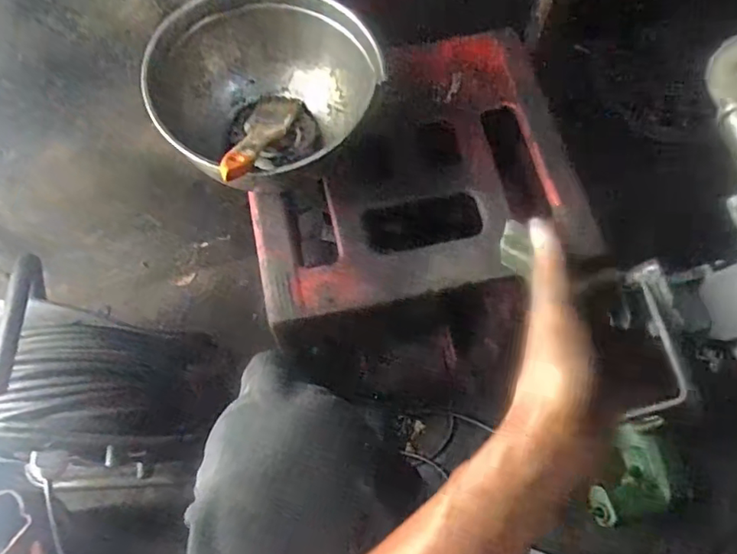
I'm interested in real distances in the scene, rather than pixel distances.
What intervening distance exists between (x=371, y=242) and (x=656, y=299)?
0.901 ft

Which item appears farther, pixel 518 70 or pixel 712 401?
pixel 712 401

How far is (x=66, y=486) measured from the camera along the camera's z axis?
28.63 inches

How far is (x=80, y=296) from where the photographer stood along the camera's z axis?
886 millimetres

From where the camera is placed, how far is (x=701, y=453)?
0.815 m

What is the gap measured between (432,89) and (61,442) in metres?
0.564

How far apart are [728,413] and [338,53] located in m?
0.725

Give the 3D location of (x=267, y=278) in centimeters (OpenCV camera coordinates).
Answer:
(-8.6, 0.2, 49.8)

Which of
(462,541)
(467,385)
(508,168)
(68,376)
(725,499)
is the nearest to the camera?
(462,541)

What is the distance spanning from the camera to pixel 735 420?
2.689 feet

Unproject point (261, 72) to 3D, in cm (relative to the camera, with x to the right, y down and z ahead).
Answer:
(-10.1, -19.2, 54.8)

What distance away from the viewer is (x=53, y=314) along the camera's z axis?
58.7cm

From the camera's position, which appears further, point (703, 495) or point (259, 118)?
point (703, 495)

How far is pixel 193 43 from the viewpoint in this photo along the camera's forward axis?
516 mm

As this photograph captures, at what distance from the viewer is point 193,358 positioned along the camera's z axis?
78.0 centimetres

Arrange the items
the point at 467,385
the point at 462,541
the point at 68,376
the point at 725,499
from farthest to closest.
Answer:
the point at 725,499
the point at 68,376
the point at 467,385
the point at 462,541

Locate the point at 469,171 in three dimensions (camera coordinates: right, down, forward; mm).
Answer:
(96, -100, 552)

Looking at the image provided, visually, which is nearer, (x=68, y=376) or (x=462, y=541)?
(x=462, y=541)

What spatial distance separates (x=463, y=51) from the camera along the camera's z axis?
58.6 centimetres

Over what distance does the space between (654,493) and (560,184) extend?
48.7 centimetres

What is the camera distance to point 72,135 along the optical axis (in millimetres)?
663

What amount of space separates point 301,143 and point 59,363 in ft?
1.151

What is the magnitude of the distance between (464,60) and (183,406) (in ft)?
1.823
